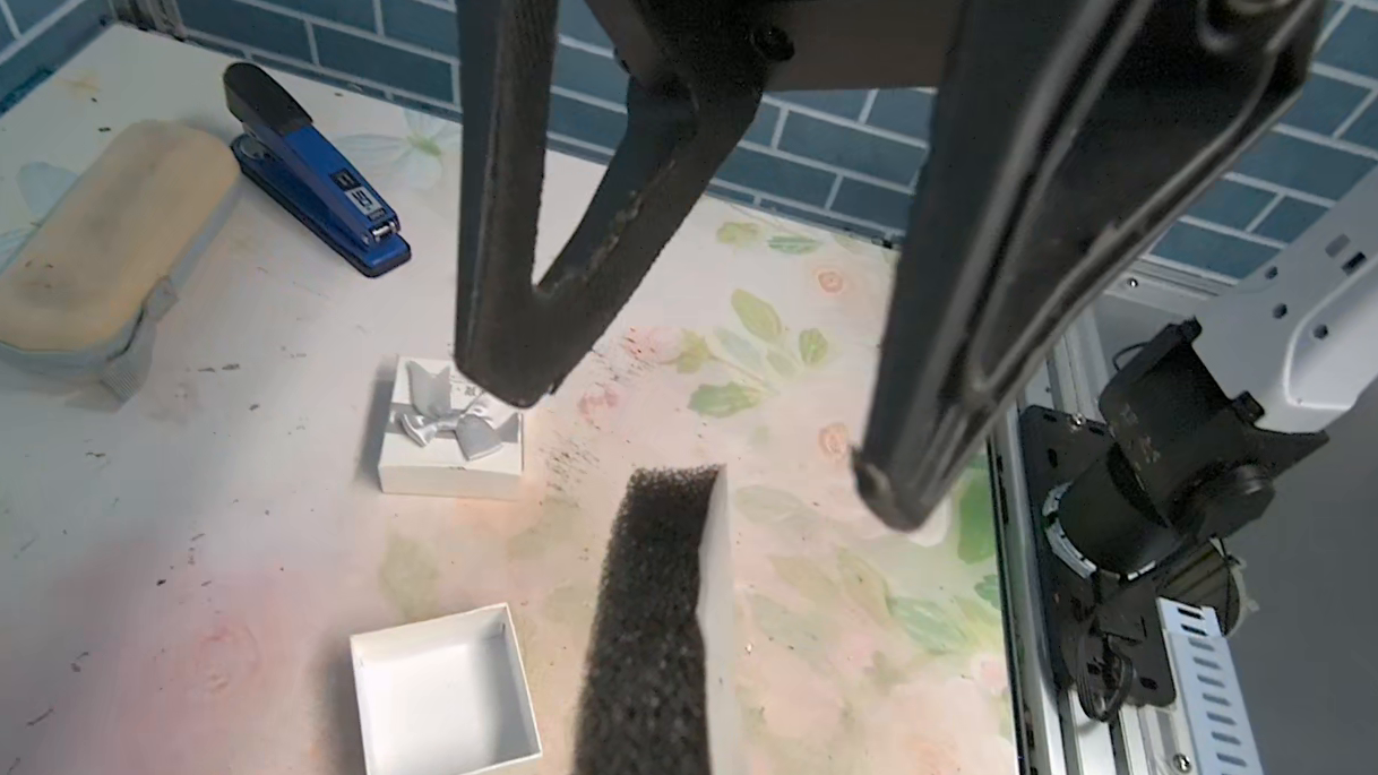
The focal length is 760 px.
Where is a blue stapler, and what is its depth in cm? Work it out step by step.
Pixel: (287, 158)
Edges: (224, 85), (390, 270)
Apparent size = √((390 − 224)² + (270 − 85)²) = 249 px
Real size ≈ 15.9 cm
Depth = focal length × real size ÷ apparent size = 760 × 15.9 ÷ 249 = 48.5 cm
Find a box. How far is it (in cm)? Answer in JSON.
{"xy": [439, 677], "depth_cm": 36.6}
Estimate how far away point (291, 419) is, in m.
0.426
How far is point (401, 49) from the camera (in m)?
0.647
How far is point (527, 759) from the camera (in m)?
0.341
